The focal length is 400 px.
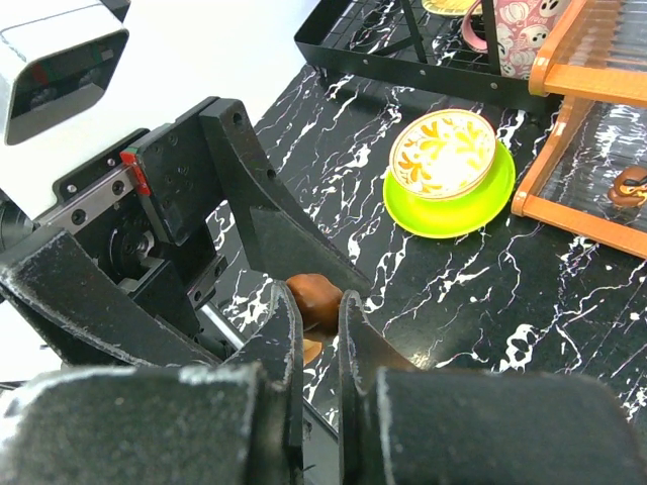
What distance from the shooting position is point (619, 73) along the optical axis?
27.5 cm

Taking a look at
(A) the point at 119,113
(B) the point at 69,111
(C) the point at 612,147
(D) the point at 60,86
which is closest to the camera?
(D) the point at 60,86

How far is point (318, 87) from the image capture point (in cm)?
66.3

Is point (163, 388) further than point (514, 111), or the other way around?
point (514, 111)

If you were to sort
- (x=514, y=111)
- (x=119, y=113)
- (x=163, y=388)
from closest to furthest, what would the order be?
(x=163, y=388) < (x=514, y=111) < (x=119, y=113)

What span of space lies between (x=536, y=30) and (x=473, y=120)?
102 millimetres

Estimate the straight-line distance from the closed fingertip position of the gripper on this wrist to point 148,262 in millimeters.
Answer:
87

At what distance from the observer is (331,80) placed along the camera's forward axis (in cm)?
65.6

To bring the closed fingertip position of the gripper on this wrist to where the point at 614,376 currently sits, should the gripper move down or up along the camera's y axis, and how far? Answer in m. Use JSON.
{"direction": "down", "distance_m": 0.091}

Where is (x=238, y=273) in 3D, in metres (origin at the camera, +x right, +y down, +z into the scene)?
(-0.127, 0.038, 0.565)

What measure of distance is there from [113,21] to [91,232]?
0.08 metres

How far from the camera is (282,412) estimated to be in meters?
0.06

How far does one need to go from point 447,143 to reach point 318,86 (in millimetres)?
288

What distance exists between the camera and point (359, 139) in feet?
1.88

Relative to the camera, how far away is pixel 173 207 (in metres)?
0.18

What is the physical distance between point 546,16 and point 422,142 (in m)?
0.17

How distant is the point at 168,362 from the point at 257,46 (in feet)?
2.18

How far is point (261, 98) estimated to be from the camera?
711 mm

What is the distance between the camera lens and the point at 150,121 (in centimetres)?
60.8

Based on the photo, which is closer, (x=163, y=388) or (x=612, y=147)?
(x=163, y=388)

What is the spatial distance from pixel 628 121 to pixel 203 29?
0.58 meters

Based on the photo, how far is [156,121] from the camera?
615 mm

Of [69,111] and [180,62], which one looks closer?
[69,111]

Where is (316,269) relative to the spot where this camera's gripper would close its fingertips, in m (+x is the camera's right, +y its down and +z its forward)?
(-0.004, -0.007, 0.063)

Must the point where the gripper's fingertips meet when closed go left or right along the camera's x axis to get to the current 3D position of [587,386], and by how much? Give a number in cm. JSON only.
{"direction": "right", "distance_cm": 2.4}

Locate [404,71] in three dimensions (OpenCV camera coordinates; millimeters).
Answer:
(103, -233, 522)

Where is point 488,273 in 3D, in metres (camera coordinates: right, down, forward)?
(0.170, 0.028, 0.415)
